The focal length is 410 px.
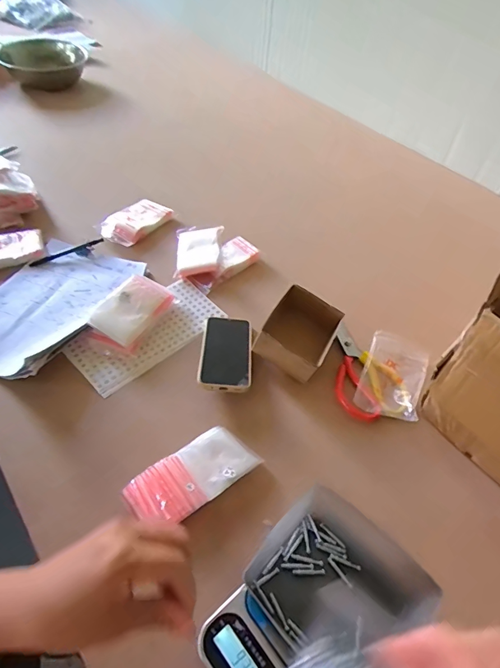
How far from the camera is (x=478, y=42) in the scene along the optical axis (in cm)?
98.9

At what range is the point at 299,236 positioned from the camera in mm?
1167

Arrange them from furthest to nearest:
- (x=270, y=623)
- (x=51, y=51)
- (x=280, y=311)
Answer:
(x=51, y=51) → (x=280, y=311) → (x=270, y=623)

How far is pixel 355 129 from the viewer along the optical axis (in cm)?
100.4

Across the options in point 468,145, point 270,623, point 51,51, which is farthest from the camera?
point 51,51

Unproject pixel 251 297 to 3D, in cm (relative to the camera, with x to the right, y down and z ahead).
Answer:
(0.3, -7.5, 84.9)

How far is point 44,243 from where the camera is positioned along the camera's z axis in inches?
30.79

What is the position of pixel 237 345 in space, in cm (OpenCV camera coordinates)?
(-1.9, 1.8, 63.7)

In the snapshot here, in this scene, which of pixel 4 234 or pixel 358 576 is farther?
pixel 4 234

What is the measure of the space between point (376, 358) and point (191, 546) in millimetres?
382

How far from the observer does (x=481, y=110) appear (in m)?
1.023

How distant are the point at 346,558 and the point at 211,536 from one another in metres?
0.157

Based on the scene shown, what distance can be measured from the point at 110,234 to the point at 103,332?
283 millimetres

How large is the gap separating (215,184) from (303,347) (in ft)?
2.313

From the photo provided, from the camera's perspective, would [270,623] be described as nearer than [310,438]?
Yes

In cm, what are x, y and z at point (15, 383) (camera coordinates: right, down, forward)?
(-33.7, 7.1, 59.5)

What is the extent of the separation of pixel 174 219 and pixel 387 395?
1.807ft

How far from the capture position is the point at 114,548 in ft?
0.936

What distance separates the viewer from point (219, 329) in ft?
2.236

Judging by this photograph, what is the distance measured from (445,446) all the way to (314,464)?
18.7 cm

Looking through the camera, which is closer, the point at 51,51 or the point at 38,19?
the point at 51,51

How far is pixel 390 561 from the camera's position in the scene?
440 mm

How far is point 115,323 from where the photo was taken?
0.638m
